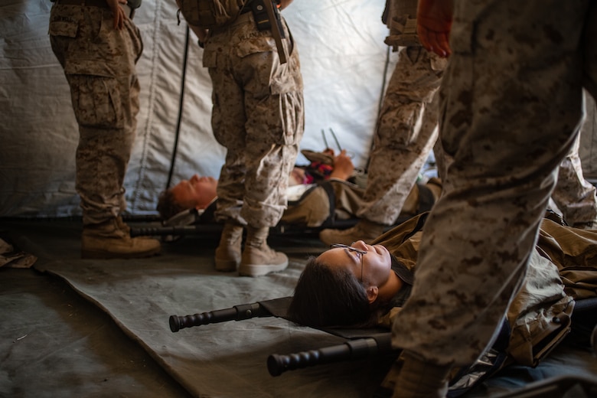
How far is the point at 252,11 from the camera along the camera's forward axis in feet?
7.05

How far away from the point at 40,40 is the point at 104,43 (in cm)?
79

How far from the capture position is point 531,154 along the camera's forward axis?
854mm

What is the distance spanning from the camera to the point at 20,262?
7.78 feet

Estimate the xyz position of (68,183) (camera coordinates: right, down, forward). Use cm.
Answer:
(-137, -9, 327)

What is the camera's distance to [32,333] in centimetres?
160

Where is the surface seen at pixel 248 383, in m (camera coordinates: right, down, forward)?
(-0.12, 0.44, 1.31)

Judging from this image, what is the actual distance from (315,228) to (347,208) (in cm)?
21

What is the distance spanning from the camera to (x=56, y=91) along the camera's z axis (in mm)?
3031

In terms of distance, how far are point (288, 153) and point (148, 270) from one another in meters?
0.80

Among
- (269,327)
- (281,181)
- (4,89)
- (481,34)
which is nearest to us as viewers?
(481,34)

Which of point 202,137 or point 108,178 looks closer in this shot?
point 108,178

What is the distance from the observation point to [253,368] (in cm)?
139

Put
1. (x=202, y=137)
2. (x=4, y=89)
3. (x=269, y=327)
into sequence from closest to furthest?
(x=269, y=327), (x=4, y=89), (x=202, y=137)

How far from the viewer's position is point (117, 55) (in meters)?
2.36

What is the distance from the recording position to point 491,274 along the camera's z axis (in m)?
0.87

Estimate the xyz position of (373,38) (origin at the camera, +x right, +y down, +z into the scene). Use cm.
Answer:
(52, -111, 381)

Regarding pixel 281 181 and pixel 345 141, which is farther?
pixel 345 141

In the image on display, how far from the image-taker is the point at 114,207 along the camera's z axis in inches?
101

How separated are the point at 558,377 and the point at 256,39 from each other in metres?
1.70

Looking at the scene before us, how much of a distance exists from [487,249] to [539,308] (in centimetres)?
62

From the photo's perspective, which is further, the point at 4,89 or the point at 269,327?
the point at 4,89

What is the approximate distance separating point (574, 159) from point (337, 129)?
6.60 feet
